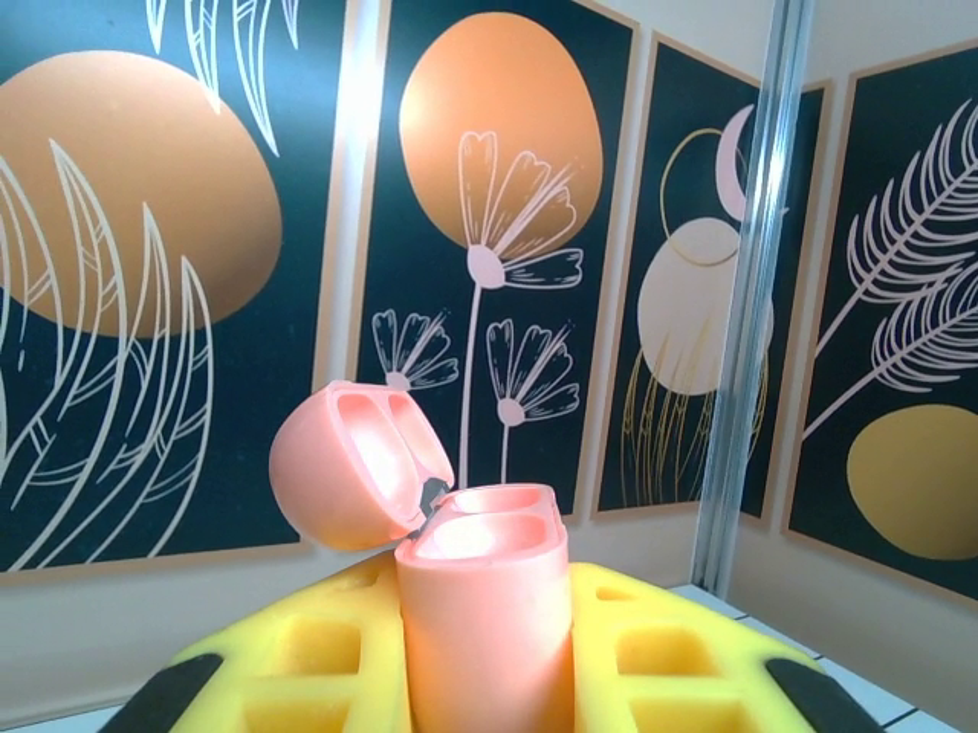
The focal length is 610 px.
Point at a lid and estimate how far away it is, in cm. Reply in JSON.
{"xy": [338, 451], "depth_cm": 6.9}
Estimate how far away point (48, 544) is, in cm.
49.3
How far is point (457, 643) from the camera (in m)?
0.065
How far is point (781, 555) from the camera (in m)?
0.842
